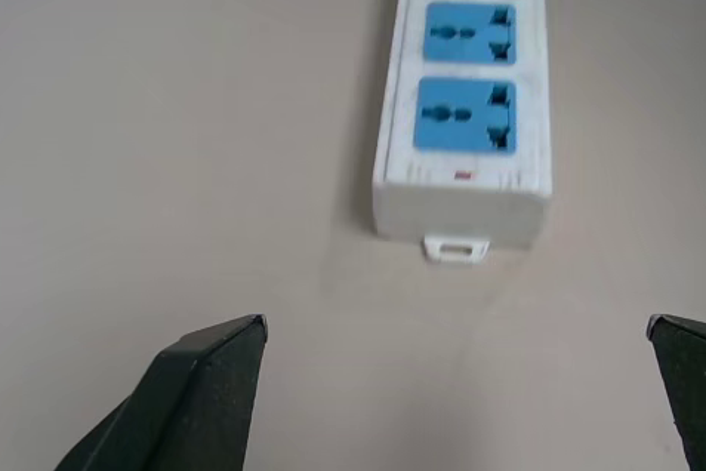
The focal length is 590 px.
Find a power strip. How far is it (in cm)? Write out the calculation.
Pixel: (462, 184)
Edges: (385, 98), (548, 98)
Size in the image = 548 - 385 = 163 px
True size: about 5.4 cm
Depth = focal length * true size / size in the image = 590 * 5.4 / 163 = 19.5 cm
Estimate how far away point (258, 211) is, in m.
0.22
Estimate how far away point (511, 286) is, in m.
0.20
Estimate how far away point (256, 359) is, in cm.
9.9
